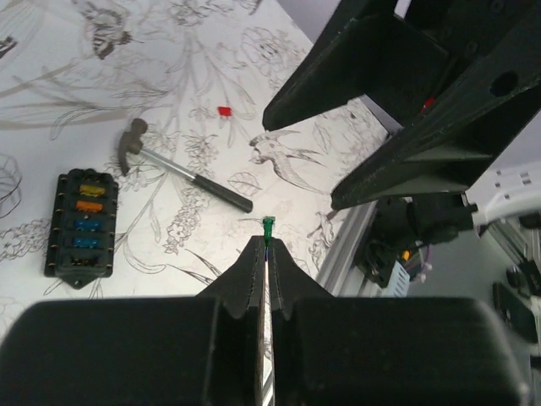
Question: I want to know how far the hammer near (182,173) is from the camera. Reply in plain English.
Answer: The distance between the lens and the hammer near (182,173) is 374 mm.

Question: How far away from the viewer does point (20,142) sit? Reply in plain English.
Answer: Along the camera's viewing axis, point (20,142) is 301 mm out.

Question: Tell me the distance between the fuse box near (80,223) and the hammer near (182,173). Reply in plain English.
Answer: The distance from the fuse box near (80,223) to the hammer near (182,173) is 127 mm.

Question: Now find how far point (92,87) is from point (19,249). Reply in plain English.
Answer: As the crow flies, point (19,249) to point (92,87) is 187 mm.

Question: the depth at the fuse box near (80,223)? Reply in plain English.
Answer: From where the picture was taken, the fuse box near (80,223) is about 273 mm away.

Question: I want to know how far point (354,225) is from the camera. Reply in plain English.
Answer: Measured from the camera, point (354,225) is 522 mm away.

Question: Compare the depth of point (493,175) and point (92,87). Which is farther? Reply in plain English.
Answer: Out of point (493,175) and point (92,87), the one further from the camera is point (493,175).

